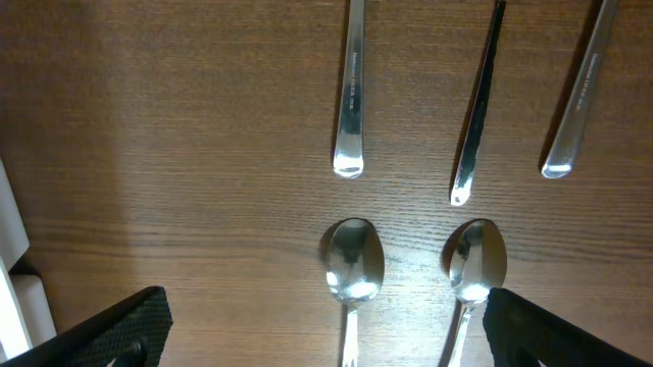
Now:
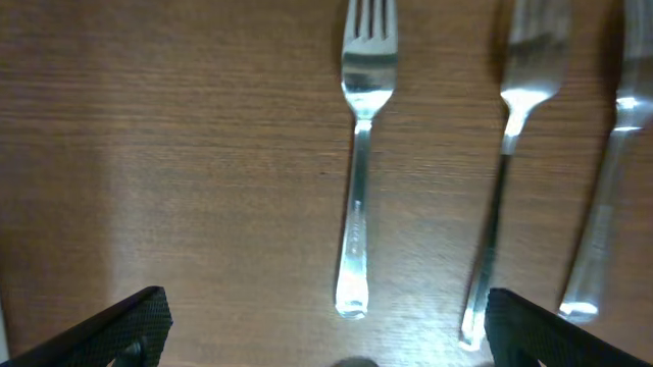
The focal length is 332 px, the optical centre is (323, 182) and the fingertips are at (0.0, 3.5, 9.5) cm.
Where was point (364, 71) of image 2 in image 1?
out of view
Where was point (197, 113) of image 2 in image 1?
out of view
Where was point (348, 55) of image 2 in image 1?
out of view
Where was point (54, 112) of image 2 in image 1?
out of view
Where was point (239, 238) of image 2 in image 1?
[238, 99]
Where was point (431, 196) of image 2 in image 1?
[426, 49]
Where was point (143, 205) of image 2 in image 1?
[138, 65]
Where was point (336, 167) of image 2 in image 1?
[332, 19]
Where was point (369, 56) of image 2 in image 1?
out of view
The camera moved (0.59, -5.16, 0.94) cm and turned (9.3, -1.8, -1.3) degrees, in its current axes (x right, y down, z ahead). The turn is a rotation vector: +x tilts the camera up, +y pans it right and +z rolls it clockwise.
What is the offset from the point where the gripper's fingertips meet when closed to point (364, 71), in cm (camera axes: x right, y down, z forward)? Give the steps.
In image 1: out of view, so can't triangulate
Depth by eye ≈ 16.7 cm
Right of the camera = (x − centre x) × depth ÷ focal length = (364 − 323) × 16.7 ÷ 332 = 2.1 cm
Down from the camera = (y − centre y) × depth ÷ focal length = (71 − 182) × 16.7 ÷ 332 = -5.6 cm
Offset = (right, down, depth) − fingertips = (2.1, -5.6, 16.7) − (0.0, 3.5, 9.5) = (2.1, -9.1, 7.2) cm
Between the fingers? no
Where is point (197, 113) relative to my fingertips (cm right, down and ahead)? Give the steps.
In image 1: out of view, so can't triangulate
Depth by eye ≈ 18.1 cm
Right of the camera = (x − centre x) × depth ÷ focal length = (197 − 323) × 18.1 ÷ 332 = -6.9 cm
Down from the camera = (y − centre y) × depth ÷ focal length = (113 − 182) × 18.1 ÷ 332 = -3.8 cm
Offset = (right, down, depth) − fingertips = (-6.9, -3.8, 18.1) − (0.0, 3.5, 9.5) = (-6.9, -7.3, 8.6) cm
Between the fingers? no
